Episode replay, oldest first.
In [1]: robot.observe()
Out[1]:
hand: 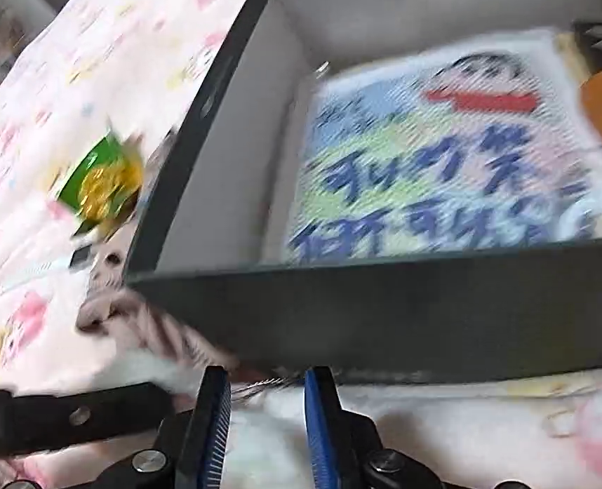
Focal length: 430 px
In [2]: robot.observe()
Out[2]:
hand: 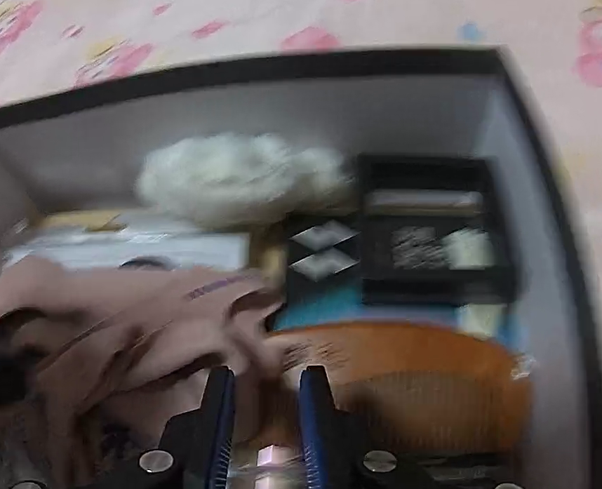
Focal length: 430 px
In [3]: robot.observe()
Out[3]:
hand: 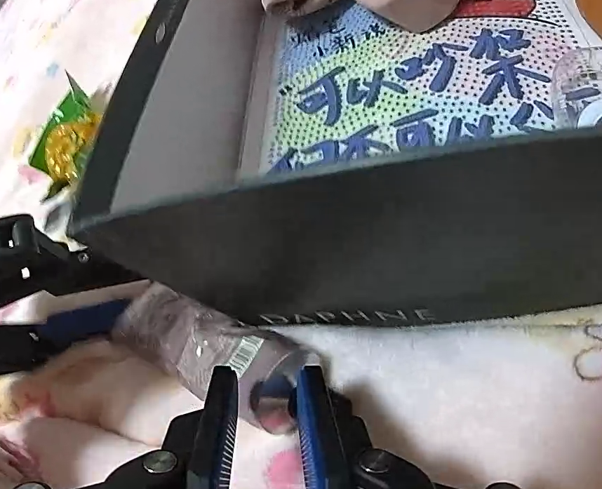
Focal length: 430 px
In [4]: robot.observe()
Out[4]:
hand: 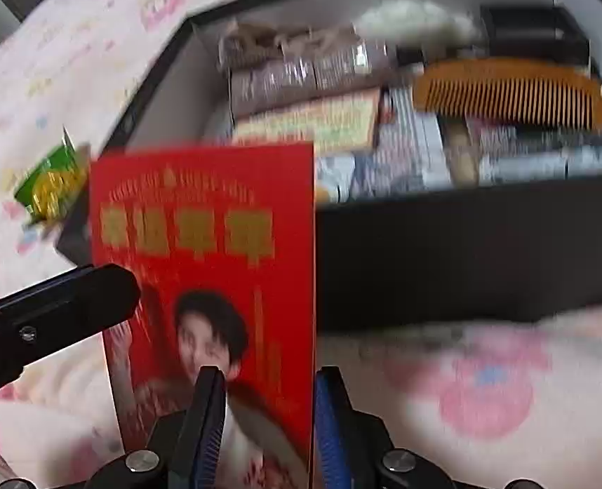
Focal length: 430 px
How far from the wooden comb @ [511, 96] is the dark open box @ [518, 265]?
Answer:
0.119 meters
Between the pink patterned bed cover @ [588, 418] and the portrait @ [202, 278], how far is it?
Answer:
0.131 meters
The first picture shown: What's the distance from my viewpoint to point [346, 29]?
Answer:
0.268 meters
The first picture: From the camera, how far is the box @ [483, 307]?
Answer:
0.102 meters
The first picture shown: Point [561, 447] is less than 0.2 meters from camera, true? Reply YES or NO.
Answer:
YES
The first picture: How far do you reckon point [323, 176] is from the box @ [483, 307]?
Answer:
0.131 meters
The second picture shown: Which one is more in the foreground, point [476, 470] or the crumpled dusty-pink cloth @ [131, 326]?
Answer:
point [476, 470]
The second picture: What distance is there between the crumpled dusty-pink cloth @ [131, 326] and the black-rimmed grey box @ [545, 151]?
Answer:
0.165 meters
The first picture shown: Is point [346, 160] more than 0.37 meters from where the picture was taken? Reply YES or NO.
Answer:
NO
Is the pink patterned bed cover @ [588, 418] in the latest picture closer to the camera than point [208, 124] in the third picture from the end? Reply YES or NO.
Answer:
YES
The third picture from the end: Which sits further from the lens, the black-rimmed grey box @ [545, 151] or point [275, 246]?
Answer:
point [275, 246]
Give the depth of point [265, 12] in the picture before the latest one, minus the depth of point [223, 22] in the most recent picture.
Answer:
-0.087 meters
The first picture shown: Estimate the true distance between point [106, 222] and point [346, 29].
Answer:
0.242 meters
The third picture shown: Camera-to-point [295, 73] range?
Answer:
0.193 meters
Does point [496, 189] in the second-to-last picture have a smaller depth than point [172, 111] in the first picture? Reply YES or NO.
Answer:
YES
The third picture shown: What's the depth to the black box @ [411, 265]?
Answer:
0.099 meters
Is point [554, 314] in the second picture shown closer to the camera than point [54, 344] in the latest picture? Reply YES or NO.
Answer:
NO
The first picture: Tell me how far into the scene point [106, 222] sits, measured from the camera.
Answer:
0.337 meters
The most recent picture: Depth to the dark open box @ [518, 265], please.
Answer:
0.141 meters
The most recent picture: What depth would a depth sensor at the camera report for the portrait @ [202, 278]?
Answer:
0.120 meters
